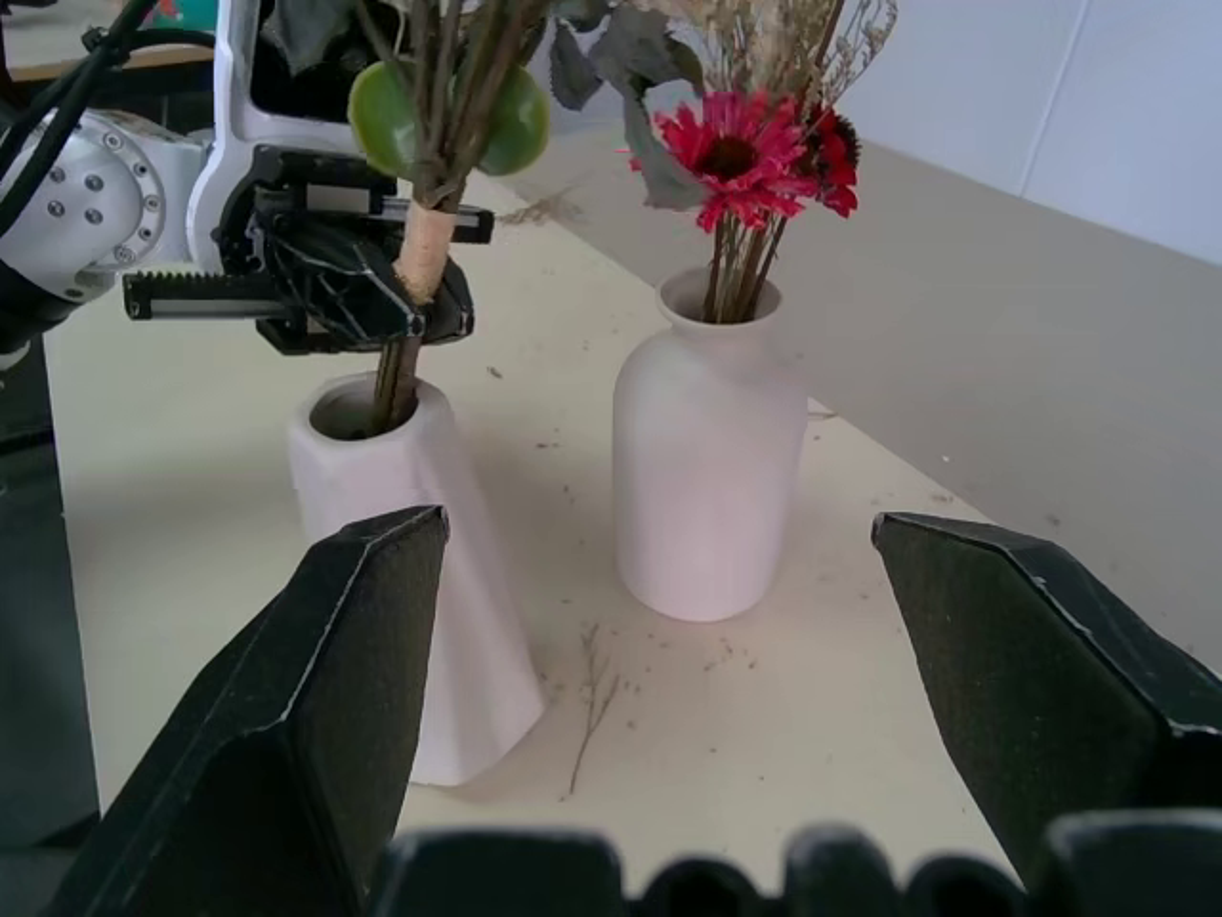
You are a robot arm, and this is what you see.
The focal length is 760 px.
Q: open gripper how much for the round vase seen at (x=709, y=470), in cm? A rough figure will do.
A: It's about 7 cm across.
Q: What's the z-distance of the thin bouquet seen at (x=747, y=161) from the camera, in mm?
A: The depth is 242 mm.
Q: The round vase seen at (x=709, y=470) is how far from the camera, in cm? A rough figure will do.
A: I'd estimate 28 cm.
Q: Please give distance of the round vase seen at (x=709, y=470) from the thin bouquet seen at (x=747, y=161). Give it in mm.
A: Looks like 107 mm.
